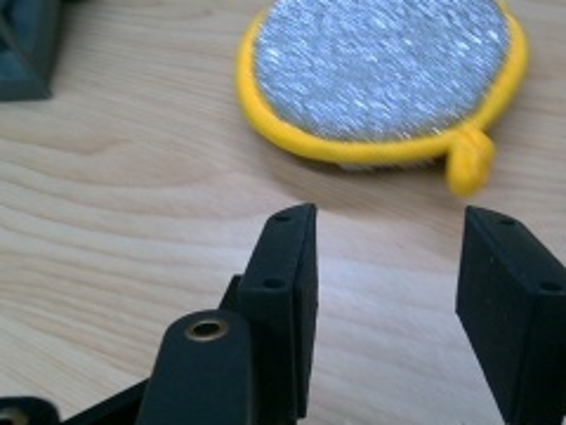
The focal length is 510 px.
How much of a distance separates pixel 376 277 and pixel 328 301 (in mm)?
18

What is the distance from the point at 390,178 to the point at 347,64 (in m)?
0.046

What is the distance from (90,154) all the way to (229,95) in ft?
0.215

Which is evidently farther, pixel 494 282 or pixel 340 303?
pixel 340 303

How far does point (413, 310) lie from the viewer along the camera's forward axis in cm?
16.1

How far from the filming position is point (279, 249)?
3.44 inches

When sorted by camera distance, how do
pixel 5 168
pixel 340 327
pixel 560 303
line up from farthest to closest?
pixel 5 168
pixel 340 327
pixel 560 303

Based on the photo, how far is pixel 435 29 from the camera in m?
0.197

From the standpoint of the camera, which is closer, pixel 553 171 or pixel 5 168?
pixel 553 171

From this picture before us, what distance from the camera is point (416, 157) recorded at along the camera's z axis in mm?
174

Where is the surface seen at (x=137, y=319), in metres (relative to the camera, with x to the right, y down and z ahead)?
(-0.048, 0.037, 0.180)

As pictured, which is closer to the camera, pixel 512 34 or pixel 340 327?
pixel 340 327

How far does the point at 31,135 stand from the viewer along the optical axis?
250 mm

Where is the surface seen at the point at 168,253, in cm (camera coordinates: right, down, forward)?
(-4.1, 1.5, 19.4)

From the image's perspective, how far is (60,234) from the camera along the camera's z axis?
0.210m

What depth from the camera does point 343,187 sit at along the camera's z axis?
197 millimetres

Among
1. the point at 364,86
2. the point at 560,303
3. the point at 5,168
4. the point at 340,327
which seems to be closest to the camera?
the point at 560,303

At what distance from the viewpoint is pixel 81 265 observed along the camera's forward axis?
0.652 ft

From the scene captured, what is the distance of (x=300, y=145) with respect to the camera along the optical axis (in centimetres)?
18.6

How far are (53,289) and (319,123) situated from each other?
113 mm

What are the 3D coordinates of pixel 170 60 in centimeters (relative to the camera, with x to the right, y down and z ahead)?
(-5.4, -7.5, 26.6)

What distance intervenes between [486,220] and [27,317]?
0.539 feet

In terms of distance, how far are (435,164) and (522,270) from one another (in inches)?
5.00
